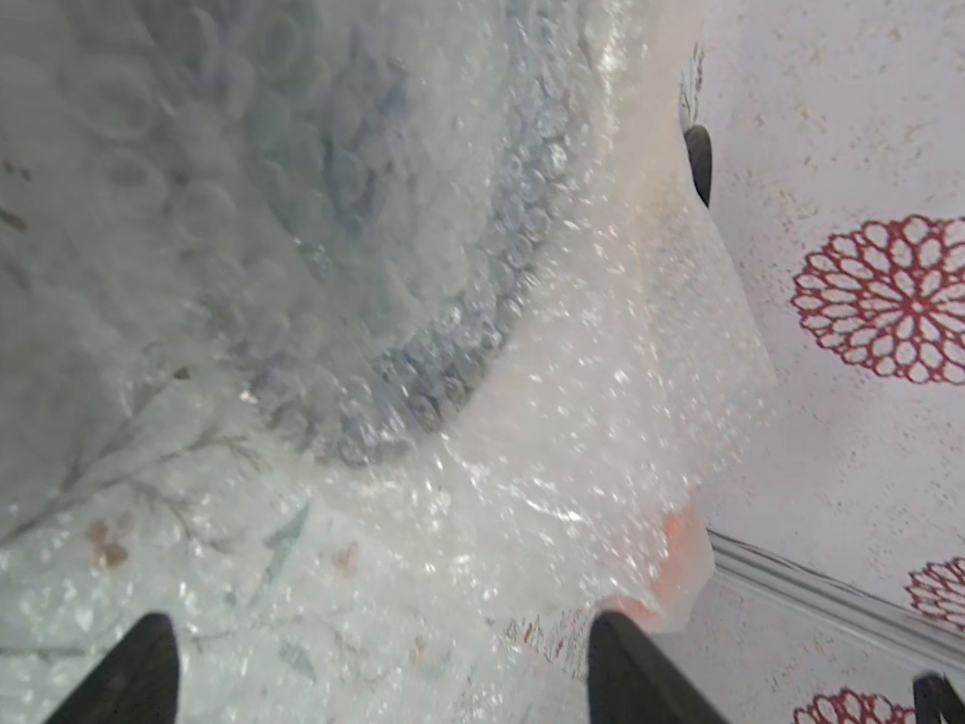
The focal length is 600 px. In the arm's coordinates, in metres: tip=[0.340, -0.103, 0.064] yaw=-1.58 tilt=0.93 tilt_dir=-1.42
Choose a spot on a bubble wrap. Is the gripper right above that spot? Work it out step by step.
Bubble wrap: at (149, 252)
Where the gripper would land: (190, 502)
Gap right in the picture ≈ -0.001 m
Gap up in the picture ≈ 0.051 m
Picture right, in the arm's axes = (cos(yaw), sin(yaw)) = (cos(-1.58), sin(-1.58)) = (-0.009, -1.000)
Picture up, in the arm's axes = (-sin(yaw), cos(yaw)) = (1.000, -0.009)
Move = gap right × picture right + gap up × picture up = -0.001 × (-0.009, -1.000) + 0.051 × (1.000, -0.009) = (0.051, 0.001) m
New position = tip + move = (0.340, -0.103) + (0.051, 0.001) = (0.391, -0.102) m
Distance to move = √(0.051² + 0.001²) = 0.051 m
Lined up (within 0.02 m)? 0.051 ≥ 0.02, so no
